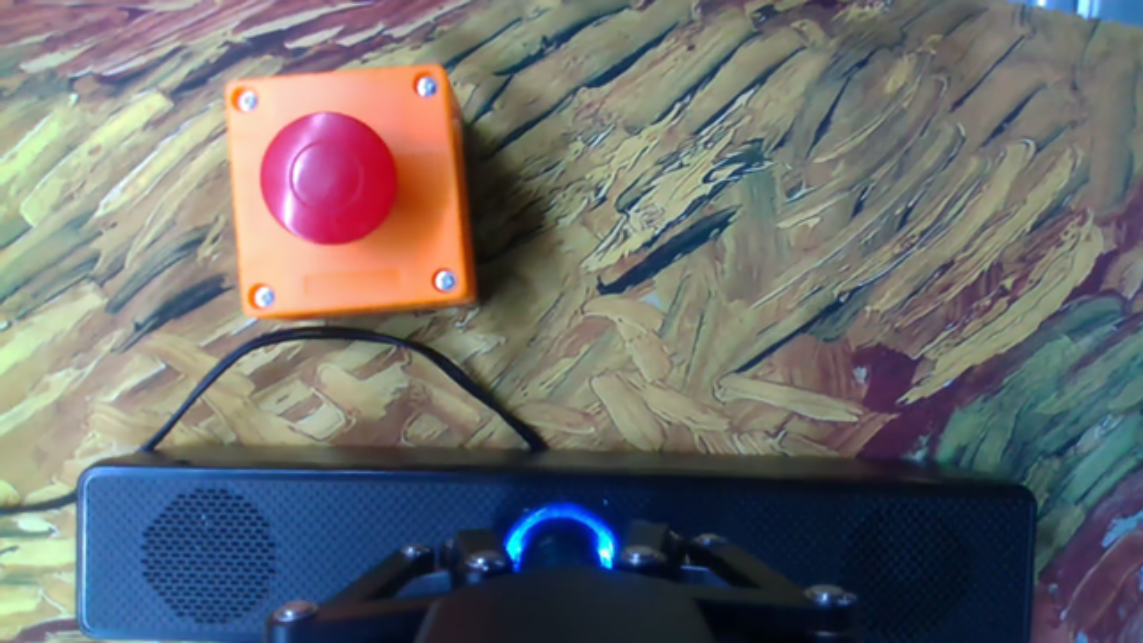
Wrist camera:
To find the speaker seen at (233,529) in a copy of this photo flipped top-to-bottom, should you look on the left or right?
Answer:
left
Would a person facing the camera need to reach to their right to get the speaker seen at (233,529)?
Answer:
yes
